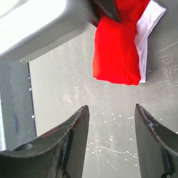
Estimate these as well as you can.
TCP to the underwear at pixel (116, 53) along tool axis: 7 cm
